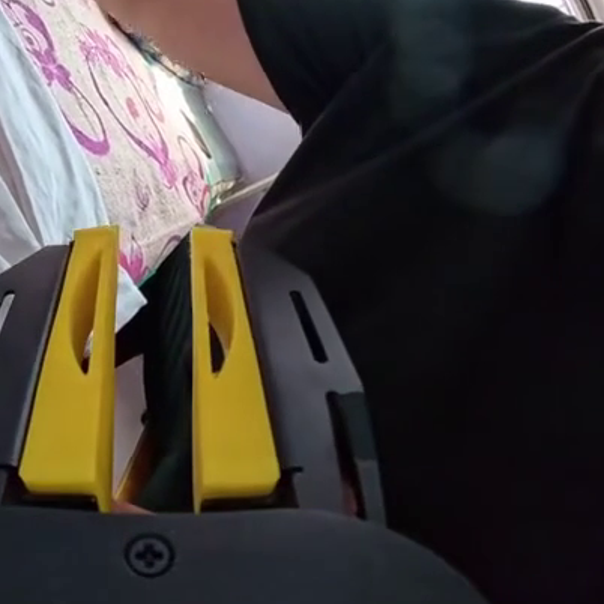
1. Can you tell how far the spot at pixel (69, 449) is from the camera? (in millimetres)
roughly 62 millimetres
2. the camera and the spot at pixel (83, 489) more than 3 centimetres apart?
yes
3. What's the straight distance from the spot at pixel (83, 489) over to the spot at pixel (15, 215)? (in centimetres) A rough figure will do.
roughly 24 centimetres
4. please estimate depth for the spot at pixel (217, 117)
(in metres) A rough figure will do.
roughly 1.56 metres
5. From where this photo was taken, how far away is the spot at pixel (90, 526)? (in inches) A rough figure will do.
roughly 2 inches
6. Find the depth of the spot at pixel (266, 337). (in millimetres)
roughly 90 millimetres
